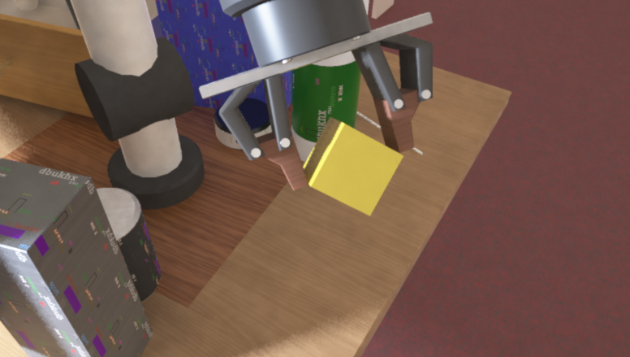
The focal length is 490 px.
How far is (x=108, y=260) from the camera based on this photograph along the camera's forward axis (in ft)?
1.25

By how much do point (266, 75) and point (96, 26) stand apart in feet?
1.02

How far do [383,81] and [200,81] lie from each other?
0.54 m

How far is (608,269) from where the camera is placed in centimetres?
163.5

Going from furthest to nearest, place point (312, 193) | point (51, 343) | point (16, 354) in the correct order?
point (312, 193) → point (16, 354) → point (51, 343)

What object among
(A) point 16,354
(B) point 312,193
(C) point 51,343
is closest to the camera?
(C) point 51,343

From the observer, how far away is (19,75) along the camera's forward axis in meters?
0.71

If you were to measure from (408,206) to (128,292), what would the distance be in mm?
348

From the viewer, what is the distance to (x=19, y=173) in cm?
34.0

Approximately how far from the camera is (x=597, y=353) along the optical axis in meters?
1.42

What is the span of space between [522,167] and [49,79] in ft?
5.83

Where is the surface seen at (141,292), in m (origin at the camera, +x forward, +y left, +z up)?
(0.500, 0.176, -0.115)

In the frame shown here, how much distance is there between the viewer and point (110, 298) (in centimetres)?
39.5

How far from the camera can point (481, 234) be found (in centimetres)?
172.8

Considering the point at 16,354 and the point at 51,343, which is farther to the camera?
the point at 16,354

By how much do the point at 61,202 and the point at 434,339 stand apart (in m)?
1.31

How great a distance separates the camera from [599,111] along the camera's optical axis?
2.29 meters

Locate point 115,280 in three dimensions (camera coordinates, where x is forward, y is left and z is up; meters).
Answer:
(0.398, 0.161, -0.082)

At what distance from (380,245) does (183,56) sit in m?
0.39

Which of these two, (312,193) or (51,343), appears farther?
(312,193)

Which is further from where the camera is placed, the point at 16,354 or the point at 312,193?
the point at 312,193

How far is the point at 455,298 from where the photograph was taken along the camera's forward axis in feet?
5.05

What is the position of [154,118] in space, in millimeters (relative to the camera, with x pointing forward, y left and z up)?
(538, 175, 66)
